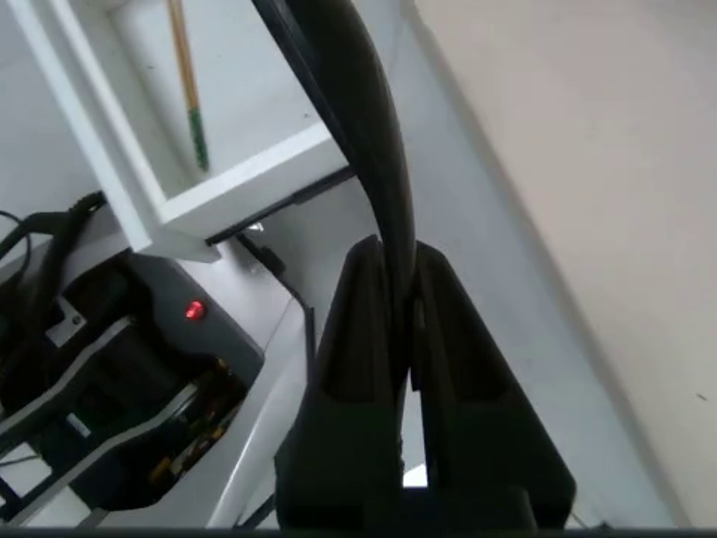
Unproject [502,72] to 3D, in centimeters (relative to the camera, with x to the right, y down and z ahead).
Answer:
(6.5, -8.8, 21.6)

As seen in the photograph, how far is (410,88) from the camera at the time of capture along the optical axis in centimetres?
21.5

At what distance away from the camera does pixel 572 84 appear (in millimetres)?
216

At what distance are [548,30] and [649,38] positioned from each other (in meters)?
0.05

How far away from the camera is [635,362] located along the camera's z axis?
0.689ft

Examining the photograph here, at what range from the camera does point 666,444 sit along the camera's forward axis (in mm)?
209

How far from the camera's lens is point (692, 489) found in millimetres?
209

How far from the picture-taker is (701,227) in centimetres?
21.2

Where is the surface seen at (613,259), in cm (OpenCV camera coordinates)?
(11.2, -0.4, 21.2)

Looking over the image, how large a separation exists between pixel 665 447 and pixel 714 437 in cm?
2.2

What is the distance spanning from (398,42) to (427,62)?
0.02m

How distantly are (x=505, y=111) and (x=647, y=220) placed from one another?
80 millimetres

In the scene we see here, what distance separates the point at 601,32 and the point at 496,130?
2.67 inches

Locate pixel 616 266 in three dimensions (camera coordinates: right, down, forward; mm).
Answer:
(114, -1, 211)

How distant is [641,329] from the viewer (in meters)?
0.21

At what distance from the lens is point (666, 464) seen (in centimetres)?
21.1

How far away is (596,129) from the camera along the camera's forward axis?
21.5cm
